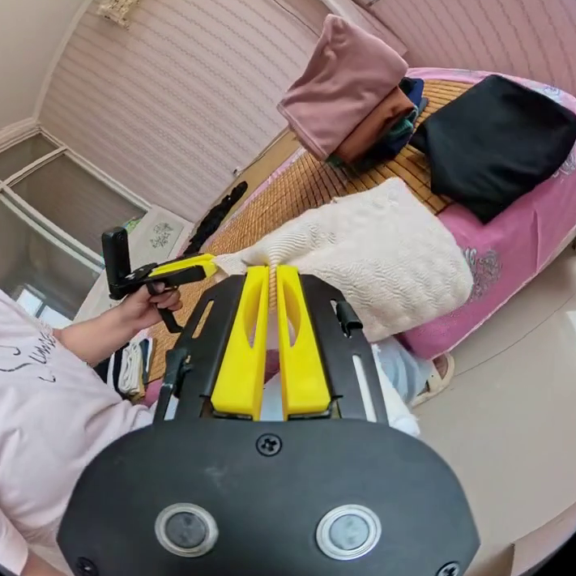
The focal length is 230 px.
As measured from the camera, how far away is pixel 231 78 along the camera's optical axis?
1.402 meters

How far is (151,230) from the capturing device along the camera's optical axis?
2.057 meters

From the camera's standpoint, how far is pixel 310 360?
0.073 metres

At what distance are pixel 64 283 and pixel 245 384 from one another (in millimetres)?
2182

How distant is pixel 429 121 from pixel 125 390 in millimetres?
1536

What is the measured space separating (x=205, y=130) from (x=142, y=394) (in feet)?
7.234

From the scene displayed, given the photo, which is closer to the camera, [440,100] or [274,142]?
[440,100]

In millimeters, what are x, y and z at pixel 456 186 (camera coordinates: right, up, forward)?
(279, 156, 291)

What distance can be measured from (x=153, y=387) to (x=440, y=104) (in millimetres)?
1572

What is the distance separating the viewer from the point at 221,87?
1.454 meters

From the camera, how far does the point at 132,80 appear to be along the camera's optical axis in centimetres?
122.1

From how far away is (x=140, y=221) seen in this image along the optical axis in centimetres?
201.7

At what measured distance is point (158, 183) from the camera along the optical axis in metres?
2.098

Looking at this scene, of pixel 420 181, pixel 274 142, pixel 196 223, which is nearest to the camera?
pixel 420 181

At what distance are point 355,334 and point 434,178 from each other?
1.301ft

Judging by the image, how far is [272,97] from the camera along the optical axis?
1564mm

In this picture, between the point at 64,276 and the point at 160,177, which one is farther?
the point at 160,177

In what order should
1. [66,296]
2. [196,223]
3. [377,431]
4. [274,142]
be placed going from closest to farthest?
1. [377,431]
2. [66,296]
3. [274,142]
4. [196,223]

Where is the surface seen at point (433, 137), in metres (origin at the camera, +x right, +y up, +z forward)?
(0.289, 0.280, 0.330)

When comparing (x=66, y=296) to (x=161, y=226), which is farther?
(x=161, y=226)

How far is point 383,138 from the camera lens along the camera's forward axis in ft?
1.529

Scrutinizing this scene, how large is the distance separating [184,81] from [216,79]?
0.306 metres

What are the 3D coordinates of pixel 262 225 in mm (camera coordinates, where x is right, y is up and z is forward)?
(-106, 257, 910)
